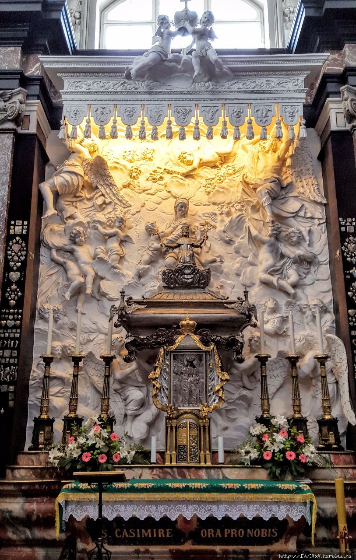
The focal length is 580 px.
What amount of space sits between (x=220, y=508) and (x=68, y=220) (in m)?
4.01

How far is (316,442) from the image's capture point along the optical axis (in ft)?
21.0

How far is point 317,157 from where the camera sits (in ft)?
24.4

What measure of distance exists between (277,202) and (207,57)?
1.94 m

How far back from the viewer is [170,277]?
675 cm

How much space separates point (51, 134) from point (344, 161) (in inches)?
146

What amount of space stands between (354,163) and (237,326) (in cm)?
240

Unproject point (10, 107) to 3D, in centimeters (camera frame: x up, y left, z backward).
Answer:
(203, 196, -684)

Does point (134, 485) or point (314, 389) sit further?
point (314, 389)

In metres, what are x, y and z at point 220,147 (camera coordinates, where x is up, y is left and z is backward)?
(1.73, -0.55, -7.61)

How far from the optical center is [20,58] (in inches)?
281

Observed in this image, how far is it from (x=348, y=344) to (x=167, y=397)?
6.61 feet

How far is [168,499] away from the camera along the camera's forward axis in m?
4.84

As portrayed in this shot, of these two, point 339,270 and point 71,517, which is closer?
point 71,517

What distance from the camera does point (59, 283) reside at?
707 centimetres

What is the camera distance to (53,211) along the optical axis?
7016mm

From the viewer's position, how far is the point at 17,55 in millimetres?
7137

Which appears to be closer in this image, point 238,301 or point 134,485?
point 134,485

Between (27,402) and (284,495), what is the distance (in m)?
3.05

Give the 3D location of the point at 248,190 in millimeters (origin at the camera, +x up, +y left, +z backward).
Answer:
(1135, -898, -7430)

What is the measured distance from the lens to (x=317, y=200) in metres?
7.21
